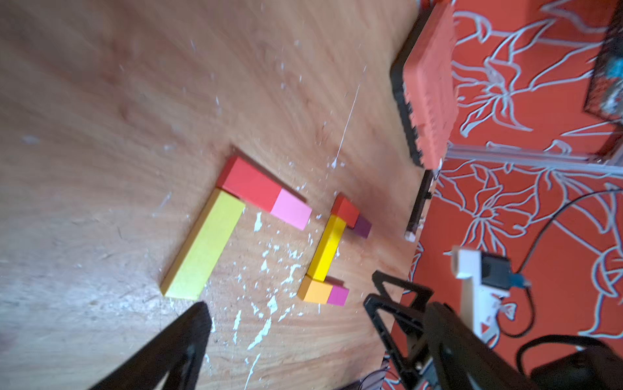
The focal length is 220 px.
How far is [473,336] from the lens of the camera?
0.240 ft

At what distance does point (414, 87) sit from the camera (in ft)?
1.211

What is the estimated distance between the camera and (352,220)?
0.360 metres

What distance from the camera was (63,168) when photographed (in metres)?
0.135

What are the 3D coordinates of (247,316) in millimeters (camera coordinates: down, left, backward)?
(130, 73, -259)

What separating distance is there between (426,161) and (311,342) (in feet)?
1.398

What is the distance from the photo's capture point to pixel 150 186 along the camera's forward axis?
0.167m

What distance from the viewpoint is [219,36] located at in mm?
181

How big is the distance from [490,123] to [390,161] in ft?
1.440

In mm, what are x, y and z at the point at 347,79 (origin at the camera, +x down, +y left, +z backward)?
(-154, -51, -308)

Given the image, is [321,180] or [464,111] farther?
[464,111]

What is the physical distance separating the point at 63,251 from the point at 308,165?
0.220 meters

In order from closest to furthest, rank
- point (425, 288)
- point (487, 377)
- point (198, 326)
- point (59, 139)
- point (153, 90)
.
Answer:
point (487, 377)
point (198, 326)
point (59, 139)
point (153, 90)
point (425, 288)

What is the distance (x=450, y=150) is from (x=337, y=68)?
0.711 metres

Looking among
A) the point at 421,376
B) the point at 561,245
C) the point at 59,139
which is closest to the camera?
the point at 59,139

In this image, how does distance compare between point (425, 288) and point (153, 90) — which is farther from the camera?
point (425, 288)

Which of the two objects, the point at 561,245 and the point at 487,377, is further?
the point at 561,245

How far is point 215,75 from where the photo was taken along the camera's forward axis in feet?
0.604

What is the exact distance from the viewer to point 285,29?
223mm

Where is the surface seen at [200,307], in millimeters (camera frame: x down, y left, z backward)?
(43, 45, -92)

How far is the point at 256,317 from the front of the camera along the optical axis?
269 millimetres

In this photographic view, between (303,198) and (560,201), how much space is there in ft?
2.580

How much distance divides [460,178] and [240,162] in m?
0.833
